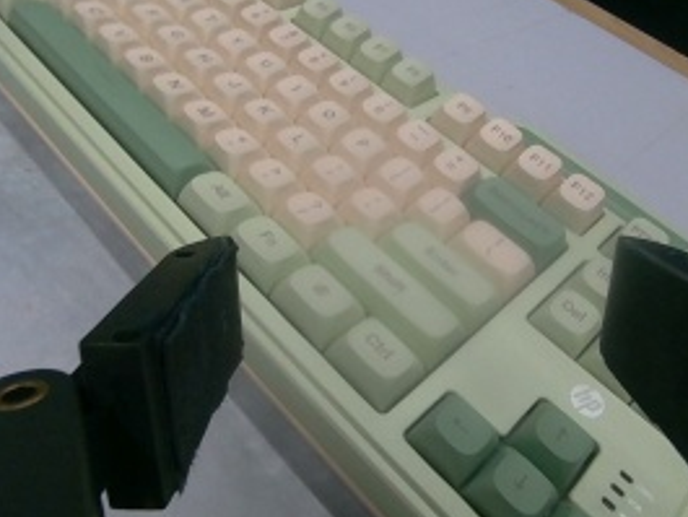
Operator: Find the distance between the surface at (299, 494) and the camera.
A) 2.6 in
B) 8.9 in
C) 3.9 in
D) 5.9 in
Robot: D
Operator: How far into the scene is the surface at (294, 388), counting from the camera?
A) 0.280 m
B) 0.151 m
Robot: B
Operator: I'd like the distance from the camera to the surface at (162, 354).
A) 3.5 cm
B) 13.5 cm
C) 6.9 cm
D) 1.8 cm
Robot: C
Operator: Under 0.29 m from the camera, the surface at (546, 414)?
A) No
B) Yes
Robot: B
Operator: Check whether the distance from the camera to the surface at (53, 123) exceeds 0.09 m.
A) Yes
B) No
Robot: A
